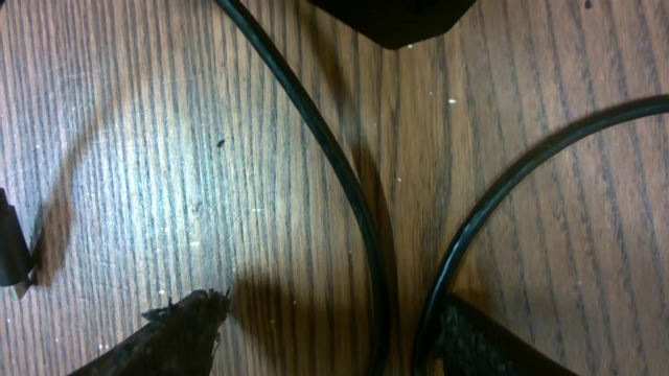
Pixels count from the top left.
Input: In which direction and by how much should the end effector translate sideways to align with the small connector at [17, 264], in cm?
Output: Estimate: 10.2 cm left.
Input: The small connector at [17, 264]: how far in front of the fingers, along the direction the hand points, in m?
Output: I'd say 0.016 m.
